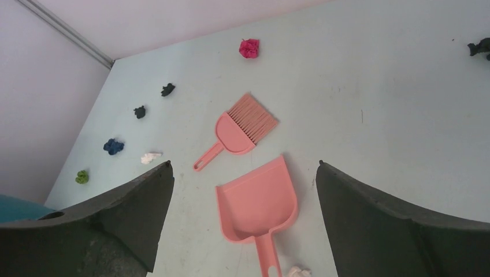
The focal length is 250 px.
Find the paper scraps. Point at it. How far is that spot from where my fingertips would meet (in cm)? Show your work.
Where the fingertips would meet: pixel (244, 167), depth ≈ 14.9 cm
Paper scraps: pixel (249, 48), depth ≈ 59.2 cm
Forward = object depth - fingertip depth = 59.2 - 14.9 = 44.3 cm
Right of the fingertips ≈ 0.8 cm
Down from the fingertips ≈ -23.3 cm
Total distance = sqrt(forward^2 + right^2 + down^2) = sqrt(44.3^2 + 0.8^2 + (-23.3)^2) = 50.1 cm
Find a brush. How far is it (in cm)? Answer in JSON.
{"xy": [242, 130], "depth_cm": 51.5}
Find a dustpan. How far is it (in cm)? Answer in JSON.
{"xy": [257, 199], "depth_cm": 43.6}
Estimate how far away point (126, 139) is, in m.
0.688
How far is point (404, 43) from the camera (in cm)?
44.3
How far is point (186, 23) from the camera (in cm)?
72.3
